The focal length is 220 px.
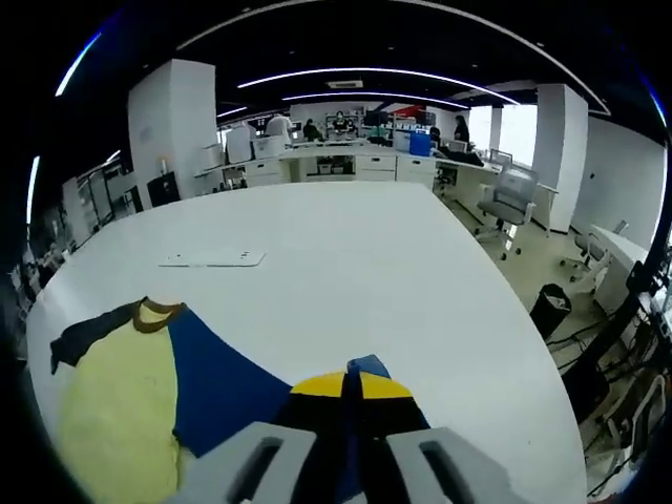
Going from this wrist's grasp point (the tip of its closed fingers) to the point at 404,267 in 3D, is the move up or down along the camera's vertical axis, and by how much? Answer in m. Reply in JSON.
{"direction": "up", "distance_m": 0.060}

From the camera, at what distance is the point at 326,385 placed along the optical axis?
8.9 centimetres

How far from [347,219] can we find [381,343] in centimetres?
35.4

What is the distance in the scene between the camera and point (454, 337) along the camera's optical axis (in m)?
0.243

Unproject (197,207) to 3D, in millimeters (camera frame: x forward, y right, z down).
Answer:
(731, -608, -257)

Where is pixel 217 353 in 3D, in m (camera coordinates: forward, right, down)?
(0.221, -0.155, 0.100)

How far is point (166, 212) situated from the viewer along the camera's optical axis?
753mm

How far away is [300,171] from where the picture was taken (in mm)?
2670

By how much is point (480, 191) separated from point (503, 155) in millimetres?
2048

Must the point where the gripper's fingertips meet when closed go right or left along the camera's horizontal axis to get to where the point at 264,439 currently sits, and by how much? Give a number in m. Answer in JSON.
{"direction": "left", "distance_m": 0.036}

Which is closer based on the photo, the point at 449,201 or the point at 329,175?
the point at 449,201

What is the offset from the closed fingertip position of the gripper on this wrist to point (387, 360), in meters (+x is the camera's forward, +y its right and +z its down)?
(0.099, 0.034, 0.044)

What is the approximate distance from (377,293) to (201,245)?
0.435 metres

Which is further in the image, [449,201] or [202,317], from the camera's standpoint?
[449,201]

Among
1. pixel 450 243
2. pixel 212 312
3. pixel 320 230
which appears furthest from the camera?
pixel 320 230

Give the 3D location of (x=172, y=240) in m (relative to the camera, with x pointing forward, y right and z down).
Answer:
(0.494, -0.505, -0.085)

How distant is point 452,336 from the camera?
0.805ft

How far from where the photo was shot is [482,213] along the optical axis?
2256 millimetres

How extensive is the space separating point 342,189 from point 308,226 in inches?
12.59

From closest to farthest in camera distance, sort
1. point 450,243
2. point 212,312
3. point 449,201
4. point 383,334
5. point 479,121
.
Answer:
point 383,334 → point 212,312 → point 450,243 → point 449,201 → point 479,121

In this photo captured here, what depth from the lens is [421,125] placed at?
4.002 metres

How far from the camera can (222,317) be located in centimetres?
27.7

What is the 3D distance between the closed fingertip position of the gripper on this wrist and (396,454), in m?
0.083

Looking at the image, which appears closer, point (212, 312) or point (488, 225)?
point (212, 312)

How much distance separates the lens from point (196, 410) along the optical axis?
15.5 cm

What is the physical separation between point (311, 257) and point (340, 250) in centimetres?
5.8

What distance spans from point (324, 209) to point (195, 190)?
2635mm
